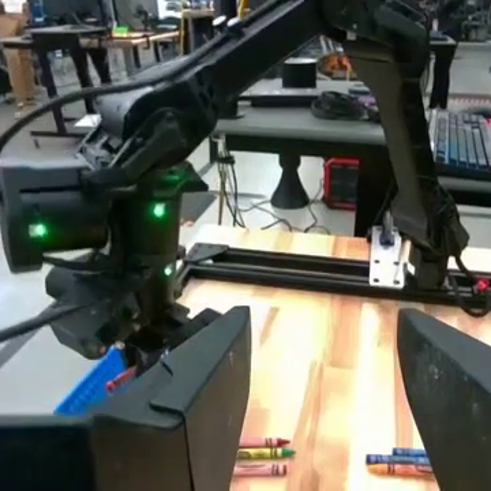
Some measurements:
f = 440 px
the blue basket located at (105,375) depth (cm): 47.2
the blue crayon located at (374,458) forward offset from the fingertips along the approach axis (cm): 23.5
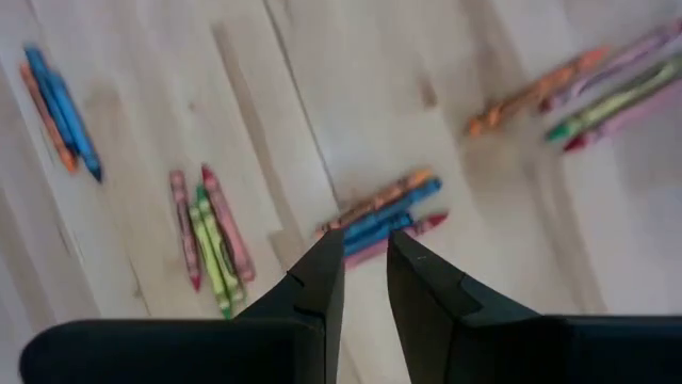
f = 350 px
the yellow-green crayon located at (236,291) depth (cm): 25.8
